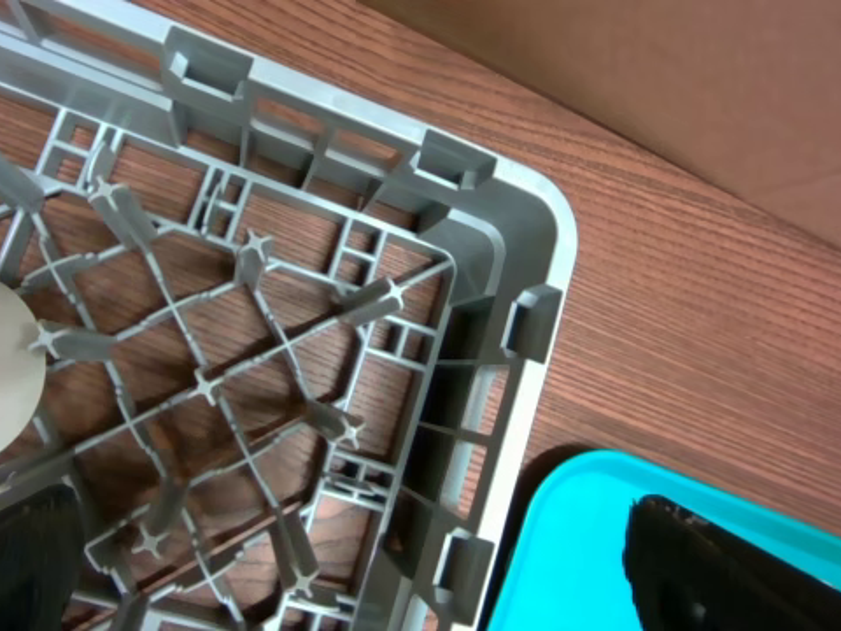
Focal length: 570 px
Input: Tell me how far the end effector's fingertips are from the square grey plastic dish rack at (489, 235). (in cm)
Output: About 18.5 centimetres
